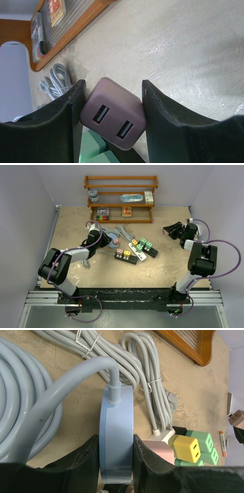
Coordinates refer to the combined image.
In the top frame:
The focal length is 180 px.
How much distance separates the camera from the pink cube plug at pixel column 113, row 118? 116mm.
